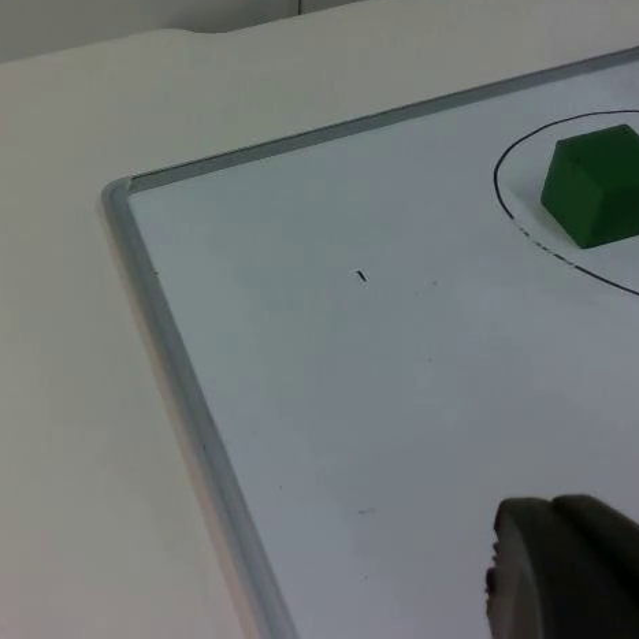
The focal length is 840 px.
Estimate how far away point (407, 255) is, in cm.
53.3
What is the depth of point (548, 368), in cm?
46.8
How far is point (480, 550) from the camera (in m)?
0.40
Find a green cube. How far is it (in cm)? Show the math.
Location: (597, 193)
Edges: (587, 135), (614, 241)
Apparent span = √((614 - 587)² + (241 - 135)²) = 109 px
Physical span ≈ 6.7 cm
Distance = focal length · physical span / apparent span = 840 · 6.7 / 109 = 51.6 cm
